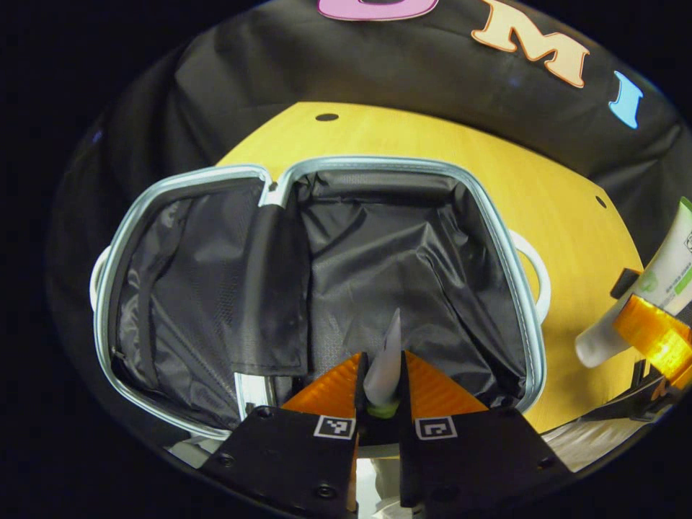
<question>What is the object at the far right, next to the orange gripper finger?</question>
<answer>It is a white and green squeeze tube with a white cap.</answer>
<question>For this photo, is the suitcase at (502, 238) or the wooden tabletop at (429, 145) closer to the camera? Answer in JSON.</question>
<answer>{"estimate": "suitcase"}</answer>
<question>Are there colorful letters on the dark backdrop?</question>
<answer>Yes, there are.</answer>
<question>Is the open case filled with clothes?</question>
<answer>No, there are no clothes in the case.</answer>
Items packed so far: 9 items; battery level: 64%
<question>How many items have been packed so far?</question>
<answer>9 items</answer>
